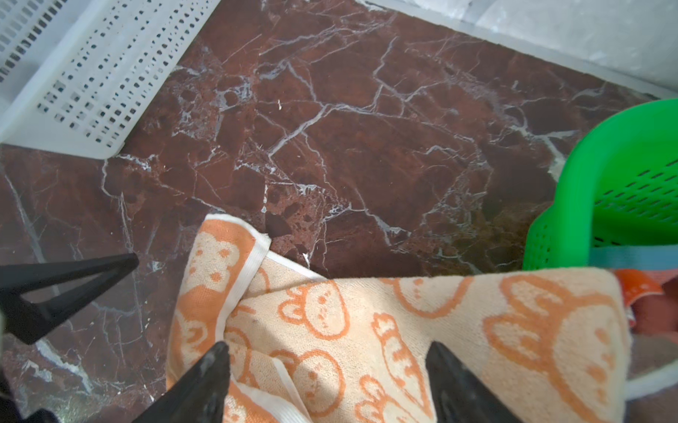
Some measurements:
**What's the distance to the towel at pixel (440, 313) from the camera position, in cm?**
14.0 centimeters

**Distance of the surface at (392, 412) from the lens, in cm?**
19.2 centimeters

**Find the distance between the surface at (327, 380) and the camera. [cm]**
21.0 centimeters

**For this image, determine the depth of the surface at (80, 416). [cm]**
21.4 centimeters

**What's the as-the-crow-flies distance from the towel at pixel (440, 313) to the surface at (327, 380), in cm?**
12.5 centimeters

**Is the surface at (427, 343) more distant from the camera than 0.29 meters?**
No

